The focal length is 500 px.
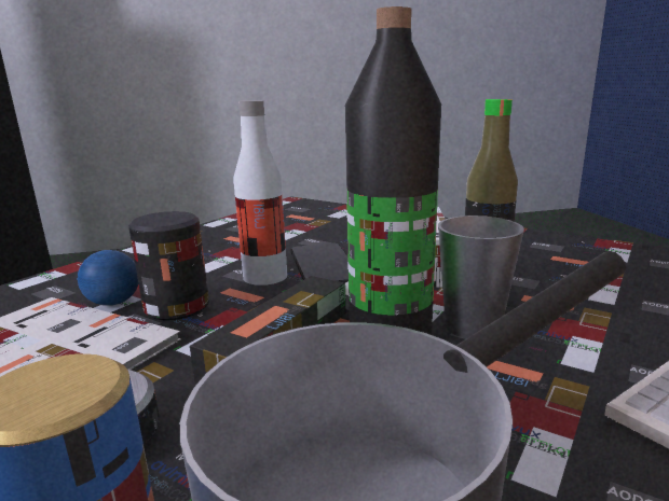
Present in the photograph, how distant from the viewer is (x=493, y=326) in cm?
32.0

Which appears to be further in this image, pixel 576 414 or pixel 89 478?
pixel 576 414

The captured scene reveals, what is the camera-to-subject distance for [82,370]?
27.1 cm

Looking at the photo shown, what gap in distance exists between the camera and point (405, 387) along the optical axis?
1.127 feet

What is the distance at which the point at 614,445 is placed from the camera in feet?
1.149

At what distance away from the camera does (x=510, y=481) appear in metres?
0.324

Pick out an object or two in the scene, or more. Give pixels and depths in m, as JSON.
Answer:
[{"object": "pot", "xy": [360, 448], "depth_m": 0.354}, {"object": "bottle", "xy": [259, 202], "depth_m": 0.626}, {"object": "phone", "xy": [322, 262], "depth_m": 0.714}, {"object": "cup", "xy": [477, 269], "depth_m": 0.471}]

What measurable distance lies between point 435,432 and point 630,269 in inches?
19.35

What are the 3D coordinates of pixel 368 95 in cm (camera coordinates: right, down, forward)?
(3.0, -13.2, 42.4)

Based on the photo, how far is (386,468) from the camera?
0.335 meters

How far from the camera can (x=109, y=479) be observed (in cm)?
25.0

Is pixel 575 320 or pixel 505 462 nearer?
pixel 505 462

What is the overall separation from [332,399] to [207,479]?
0.156m

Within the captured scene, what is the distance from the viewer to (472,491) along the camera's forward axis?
0.199 meters

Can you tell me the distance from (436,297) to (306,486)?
13.02 inches

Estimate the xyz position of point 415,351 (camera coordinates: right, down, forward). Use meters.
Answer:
(0.055, 0.068, 0.331)

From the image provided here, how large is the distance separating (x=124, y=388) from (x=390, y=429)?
18.9 centimetres
